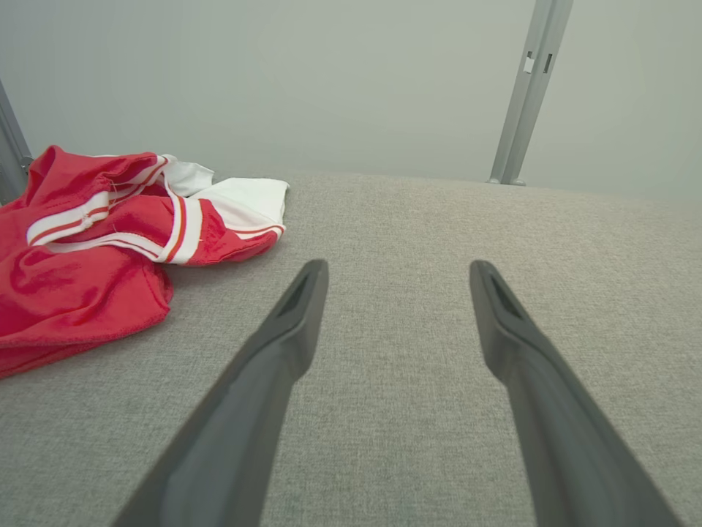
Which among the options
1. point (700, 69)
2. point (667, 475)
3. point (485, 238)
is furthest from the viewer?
point (700, 69)

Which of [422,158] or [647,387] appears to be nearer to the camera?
[647,387]

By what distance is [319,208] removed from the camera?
1.121 feet

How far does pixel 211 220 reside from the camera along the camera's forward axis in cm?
26.4

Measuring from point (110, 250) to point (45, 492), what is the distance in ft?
0.416

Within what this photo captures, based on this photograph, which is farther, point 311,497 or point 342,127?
point 342,127

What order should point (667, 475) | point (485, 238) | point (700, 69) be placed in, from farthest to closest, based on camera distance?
point (700, 69)
point (485, 238)
point (667, 475)

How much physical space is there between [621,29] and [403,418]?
29.03 inches

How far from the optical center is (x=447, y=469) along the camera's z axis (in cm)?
16.4

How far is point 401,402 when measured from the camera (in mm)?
187

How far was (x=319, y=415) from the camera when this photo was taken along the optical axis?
0.596 ft

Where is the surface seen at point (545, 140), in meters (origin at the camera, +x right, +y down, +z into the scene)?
(0.385, -0.244, 0.661)

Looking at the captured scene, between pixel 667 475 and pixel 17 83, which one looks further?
pixel 17 83

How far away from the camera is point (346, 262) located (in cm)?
27.3

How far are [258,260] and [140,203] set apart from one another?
86 millimetres

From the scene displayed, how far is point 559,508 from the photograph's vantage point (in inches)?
2.21

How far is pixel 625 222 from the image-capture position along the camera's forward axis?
1.138ft

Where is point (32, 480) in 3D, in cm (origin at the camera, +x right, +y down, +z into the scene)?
(-13.4, 9.2, 15.7)

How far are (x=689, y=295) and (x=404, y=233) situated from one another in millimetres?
237

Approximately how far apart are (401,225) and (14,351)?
0.867 feet

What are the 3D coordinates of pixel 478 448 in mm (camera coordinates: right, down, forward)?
(62, 90, 170)

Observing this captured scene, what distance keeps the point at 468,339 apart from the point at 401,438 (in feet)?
0.249

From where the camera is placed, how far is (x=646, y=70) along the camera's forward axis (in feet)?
1.891
